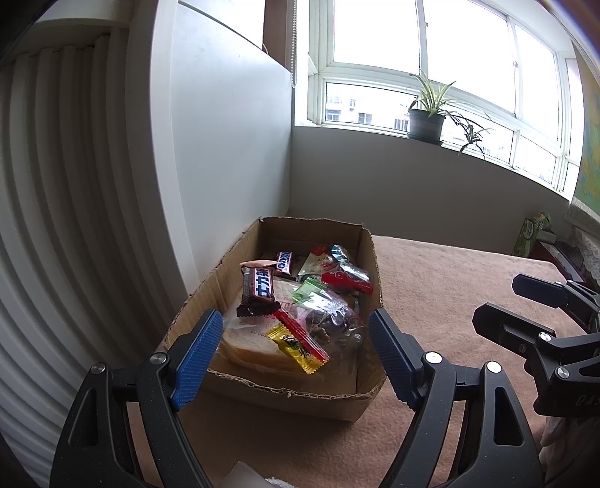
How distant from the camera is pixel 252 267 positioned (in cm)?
24.5

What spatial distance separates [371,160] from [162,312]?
760mm

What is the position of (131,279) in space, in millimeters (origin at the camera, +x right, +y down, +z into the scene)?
(-262, 48, 297)

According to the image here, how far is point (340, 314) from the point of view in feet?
0.62

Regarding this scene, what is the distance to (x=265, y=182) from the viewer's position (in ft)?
1.86

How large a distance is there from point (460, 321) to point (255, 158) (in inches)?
19.02

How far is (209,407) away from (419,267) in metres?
0.35

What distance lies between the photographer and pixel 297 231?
35.2 cm

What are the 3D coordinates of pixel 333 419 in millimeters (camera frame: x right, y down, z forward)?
(31, 141, 152)

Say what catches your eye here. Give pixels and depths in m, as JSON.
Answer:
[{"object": "white cabinet", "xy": [229, 142], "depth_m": 0.344}]

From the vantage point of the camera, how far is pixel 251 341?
0.18 metres

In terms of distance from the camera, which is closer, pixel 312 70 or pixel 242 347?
pixel 242 347

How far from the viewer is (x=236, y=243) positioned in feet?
0.92

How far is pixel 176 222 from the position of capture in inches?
9.27

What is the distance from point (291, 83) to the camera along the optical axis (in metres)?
0.64

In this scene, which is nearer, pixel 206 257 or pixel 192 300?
pixel 192 300

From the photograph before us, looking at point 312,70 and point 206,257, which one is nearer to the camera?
point 206,257

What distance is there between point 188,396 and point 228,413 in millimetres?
124
